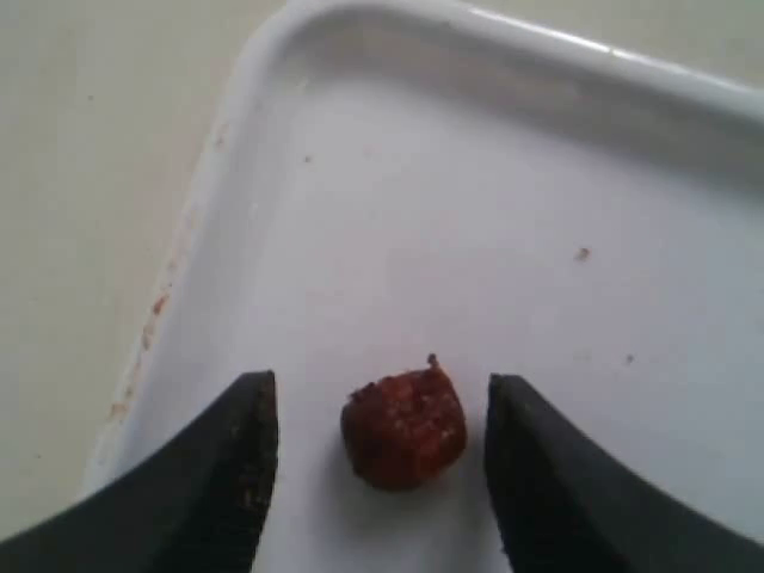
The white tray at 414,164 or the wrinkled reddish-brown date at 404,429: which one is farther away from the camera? The white tray is deeper.
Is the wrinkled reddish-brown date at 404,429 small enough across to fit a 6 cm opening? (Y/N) Y
